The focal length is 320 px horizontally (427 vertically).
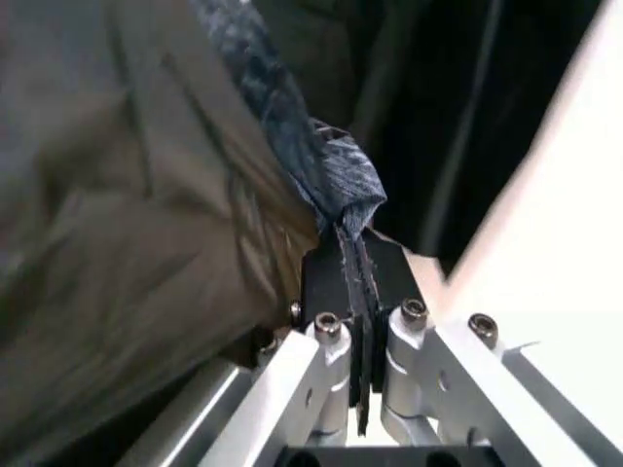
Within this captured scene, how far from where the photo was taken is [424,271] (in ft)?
1.104

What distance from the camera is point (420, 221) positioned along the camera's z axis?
0.319 m

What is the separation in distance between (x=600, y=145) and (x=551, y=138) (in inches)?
1.33

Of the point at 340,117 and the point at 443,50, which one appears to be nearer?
the point at 443,50

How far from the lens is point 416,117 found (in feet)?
1.002

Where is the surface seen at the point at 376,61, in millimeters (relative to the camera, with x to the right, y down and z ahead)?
(68, -132, 323)

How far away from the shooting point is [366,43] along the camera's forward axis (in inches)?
12.84

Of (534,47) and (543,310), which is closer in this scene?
(534,47)

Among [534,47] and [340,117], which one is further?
[340,117]

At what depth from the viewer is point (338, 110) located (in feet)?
1.170

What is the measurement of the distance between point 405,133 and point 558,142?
13.3 cm

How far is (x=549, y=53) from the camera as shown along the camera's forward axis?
222 millimetres

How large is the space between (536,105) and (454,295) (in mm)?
172

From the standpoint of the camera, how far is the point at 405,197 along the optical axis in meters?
0.327

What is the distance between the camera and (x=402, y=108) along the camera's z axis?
1.032 feet

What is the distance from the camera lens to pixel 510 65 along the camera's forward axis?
0.792 feet

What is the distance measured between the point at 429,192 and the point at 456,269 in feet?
0.276

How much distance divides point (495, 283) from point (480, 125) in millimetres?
141

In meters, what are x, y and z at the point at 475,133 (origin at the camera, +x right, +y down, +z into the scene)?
(0.142, -0.065, 0.270)

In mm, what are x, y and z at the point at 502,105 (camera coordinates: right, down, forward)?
(155, -77, 252)
